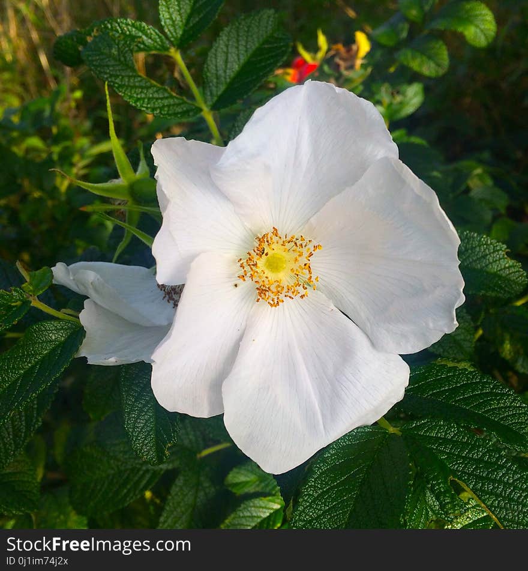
Input: Please tell me the depth of the white flower @ <299, 274> as seen from the camera. Use cm. Tell me briefly.
Output: About 19.3 centimetres.
Input: What's the camera depth reading for the green leaf @ <355, 483>, in cm? Tell me briefly.
Output: Roughly 18.9 centimetres from the viewpoint.
Input: how far between the white flower @ <299, 274> and the green leaf @ <355, 483>
Use cm. Tell me briefly.
Output: 4.8 centimetres
Input: Is distance camera to the spot at pixel <411, 332> smaller than 30 centimetres? Write 1 for yes and 0 for no.
Output: 1
Input: Taking 40 centimetres as the threshold, is the spot at pixel <437, 262> beyond it from the camera? Write 1 for yes and 0 for no.
Output: 0
